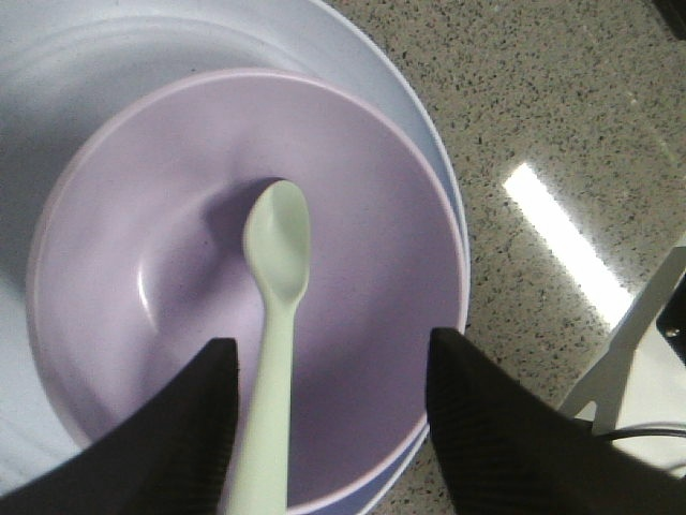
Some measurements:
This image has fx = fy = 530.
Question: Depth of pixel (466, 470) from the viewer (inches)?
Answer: 3.8 inches

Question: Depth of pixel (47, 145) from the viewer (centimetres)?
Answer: 18.6 centimetres

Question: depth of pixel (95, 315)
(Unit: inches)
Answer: 6.7 inches

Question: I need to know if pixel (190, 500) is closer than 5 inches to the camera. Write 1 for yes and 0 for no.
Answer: 1

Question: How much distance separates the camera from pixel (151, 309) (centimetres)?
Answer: 19.4 centimetres

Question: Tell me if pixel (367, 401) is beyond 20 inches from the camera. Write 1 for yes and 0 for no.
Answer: 0

